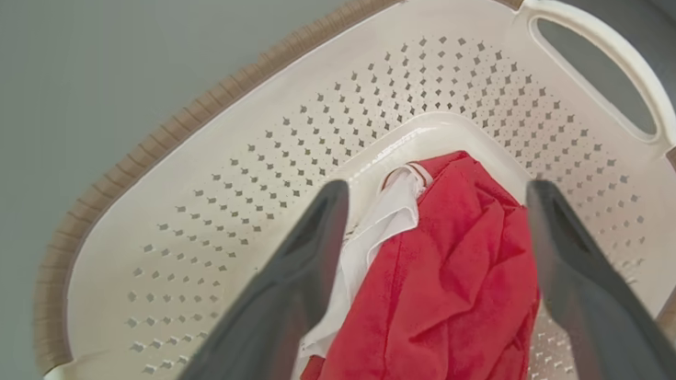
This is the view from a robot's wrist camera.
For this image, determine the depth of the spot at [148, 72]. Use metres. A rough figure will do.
Around 0.40 m.
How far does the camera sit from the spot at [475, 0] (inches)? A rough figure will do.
Approximately 10 in.
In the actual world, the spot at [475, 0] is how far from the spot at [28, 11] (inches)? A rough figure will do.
15 in or so.
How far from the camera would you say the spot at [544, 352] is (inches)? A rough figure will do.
10 in or so.
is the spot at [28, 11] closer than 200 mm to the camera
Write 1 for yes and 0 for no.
0
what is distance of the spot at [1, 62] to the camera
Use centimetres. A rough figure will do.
About 41 cm.
